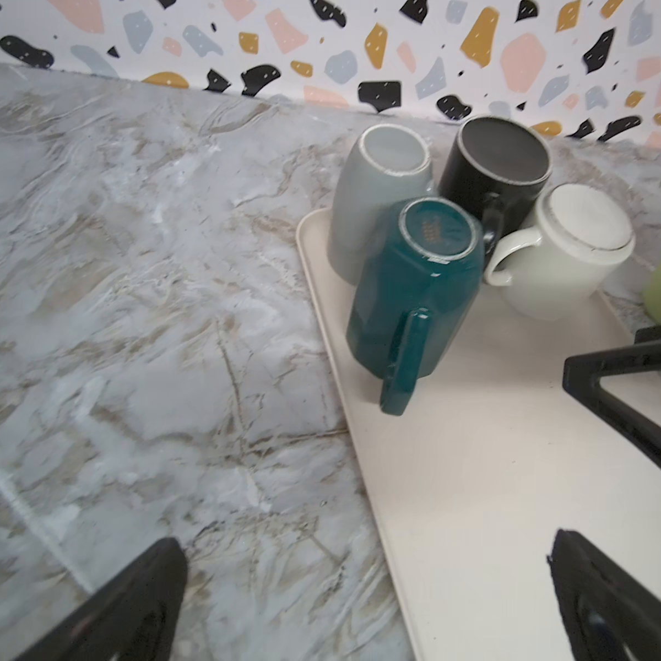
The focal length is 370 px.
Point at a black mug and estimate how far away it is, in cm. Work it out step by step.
Pixel: (494, 166)
Opposite edges: (445, 164), (531, 210)
Size in the image = √((531 − 445)² + (210 − 164)²) = 98 px
Actual size ≈ 7.5 cm
Depth = focal length × actual size / size in the image = 370 × 7.5 / 98 = 28.3 cm
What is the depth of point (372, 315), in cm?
24.2
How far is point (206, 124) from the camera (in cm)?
39.5
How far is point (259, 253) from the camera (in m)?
0.327
